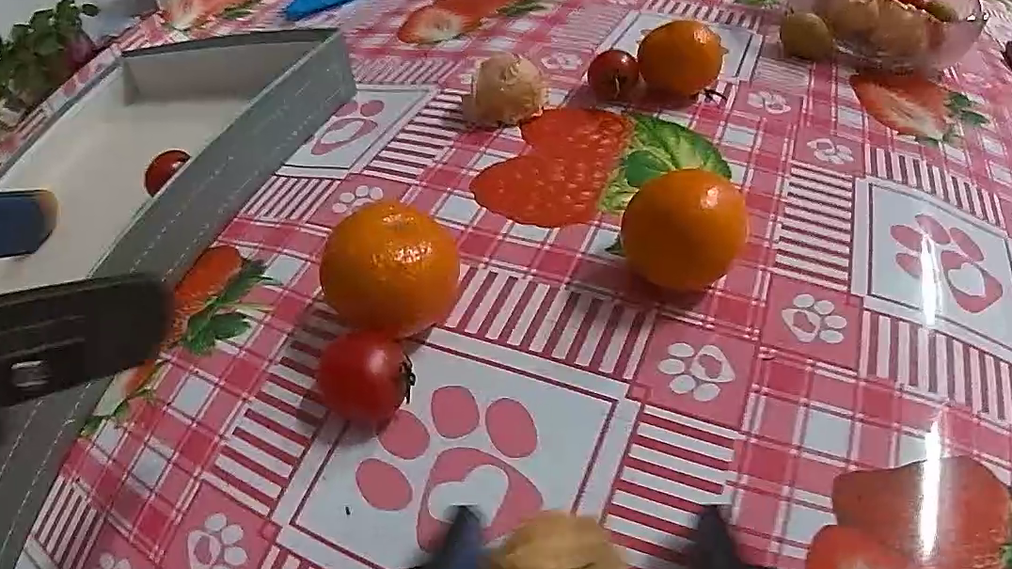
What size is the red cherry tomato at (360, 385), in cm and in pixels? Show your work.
Real size ≈ 2.2 cm
Opposite edges: (348, 419), (380, 334)
Apparent size = √((380 - 348)² + (419 - 334)²) = 91 px
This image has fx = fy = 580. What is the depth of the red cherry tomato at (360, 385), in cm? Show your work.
Depth = focal length · real size / apparent size = 580 · 2.2 / 91 = 14.0 cm
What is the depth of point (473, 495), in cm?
13.2
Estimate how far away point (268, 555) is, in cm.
12.2
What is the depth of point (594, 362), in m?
0.152
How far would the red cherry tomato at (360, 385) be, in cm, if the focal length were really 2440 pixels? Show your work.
Depth = focal length · real size / apparent size = 2440 · 2.2 / 91 = 59.0 cm
